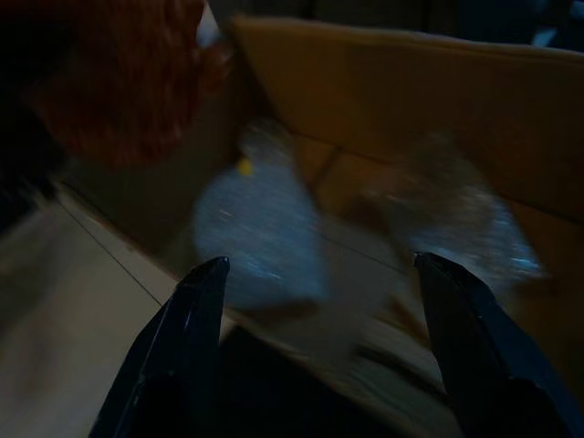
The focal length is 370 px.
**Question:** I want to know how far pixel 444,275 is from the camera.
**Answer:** 9.3 cm

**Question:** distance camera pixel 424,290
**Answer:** 10.7 cm

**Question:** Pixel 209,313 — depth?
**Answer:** 9.0 cm

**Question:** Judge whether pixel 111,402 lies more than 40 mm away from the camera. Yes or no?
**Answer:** Yes

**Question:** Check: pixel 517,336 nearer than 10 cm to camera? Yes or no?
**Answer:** Yes

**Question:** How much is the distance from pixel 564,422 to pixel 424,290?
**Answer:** 4.9 cm

